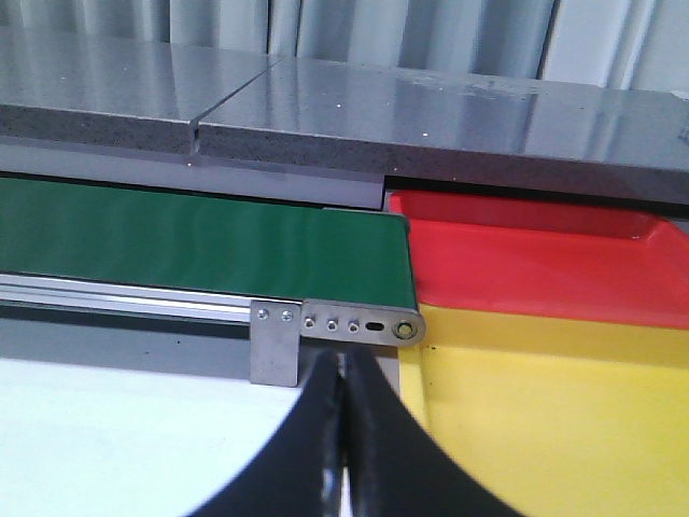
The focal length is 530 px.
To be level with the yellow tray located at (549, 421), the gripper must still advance 19 cm.
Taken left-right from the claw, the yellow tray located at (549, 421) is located 13 cm to the right.
